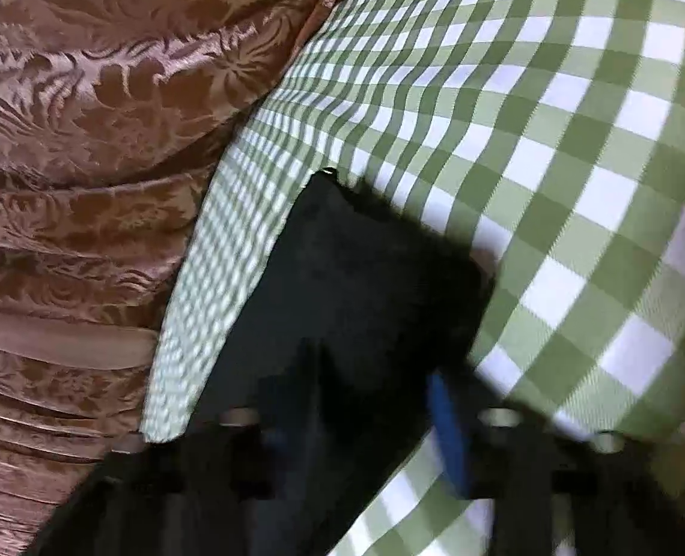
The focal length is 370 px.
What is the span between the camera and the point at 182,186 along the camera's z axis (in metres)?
0.497

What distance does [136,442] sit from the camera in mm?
74

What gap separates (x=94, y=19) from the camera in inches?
9.16

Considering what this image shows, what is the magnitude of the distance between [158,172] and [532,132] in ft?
1.639

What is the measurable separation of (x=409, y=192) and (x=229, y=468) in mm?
129

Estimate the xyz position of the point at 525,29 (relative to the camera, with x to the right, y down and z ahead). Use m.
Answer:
(0.077, -0.105, 0.116)

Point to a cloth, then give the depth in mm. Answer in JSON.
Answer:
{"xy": [633, 169], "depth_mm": 76}

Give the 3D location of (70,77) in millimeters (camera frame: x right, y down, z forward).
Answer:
(-302, -210, 276)

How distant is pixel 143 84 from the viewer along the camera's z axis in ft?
1.042

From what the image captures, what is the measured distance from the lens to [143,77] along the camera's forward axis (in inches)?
12.30

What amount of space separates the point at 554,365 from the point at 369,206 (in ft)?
0.374

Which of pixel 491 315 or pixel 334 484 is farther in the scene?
pixel 334 484

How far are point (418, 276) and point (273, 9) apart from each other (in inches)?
13.98

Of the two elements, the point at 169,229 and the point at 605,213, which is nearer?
the point at 605,213

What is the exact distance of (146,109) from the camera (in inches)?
13.65

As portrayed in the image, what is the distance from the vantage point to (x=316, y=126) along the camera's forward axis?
26.4cm

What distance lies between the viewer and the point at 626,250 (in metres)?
0.076

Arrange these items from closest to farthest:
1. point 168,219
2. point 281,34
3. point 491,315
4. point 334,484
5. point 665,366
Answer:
point 665,366 < point 491,315 < point 334,484 < point 281,34 < point 168,219
